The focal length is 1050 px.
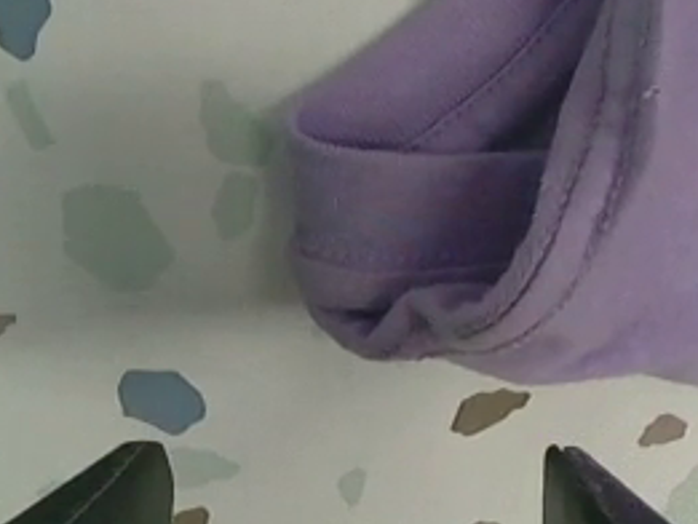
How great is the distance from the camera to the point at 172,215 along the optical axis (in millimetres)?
167

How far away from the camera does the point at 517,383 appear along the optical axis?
0.609ft

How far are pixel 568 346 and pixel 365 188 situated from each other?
45 millimetres

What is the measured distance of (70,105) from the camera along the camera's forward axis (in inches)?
6.18

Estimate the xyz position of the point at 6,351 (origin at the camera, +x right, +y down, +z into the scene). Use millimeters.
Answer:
(-55, 15, 173)

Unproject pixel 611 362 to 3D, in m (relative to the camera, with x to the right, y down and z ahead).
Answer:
(0.047, 0.018, 0.183)

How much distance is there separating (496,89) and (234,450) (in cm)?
7.9

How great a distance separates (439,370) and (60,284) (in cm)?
6.7

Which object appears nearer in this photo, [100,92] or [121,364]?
[100,92]

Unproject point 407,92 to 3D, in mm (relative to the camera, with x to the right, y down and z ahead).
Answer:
(9, -27, 164)

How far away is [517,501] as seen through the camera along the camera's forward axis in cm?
20.5

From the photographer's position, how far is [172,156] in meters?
0.16

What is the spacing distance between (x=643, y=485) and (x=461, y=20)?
4.13 inches

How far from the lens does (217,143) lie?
163 mm

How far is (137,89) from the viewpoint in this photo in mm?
158

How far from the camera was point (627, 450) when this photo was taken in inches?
8.03

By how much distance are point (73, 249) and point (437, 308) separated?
5.8cm

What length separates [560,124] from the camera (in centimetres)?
16.1

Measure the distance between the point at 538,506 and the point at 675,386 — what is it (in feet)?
0.12
